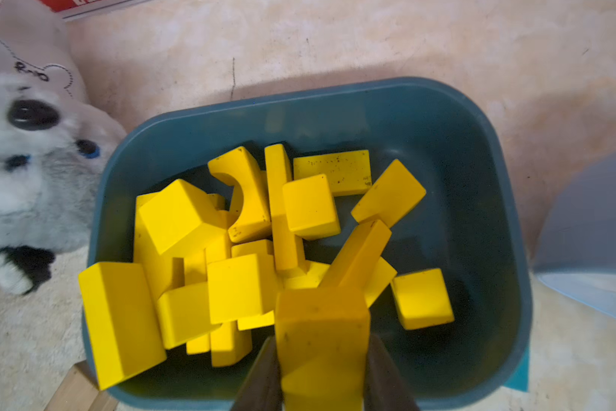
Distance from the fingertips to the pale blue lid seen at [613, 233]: 0.147 m.
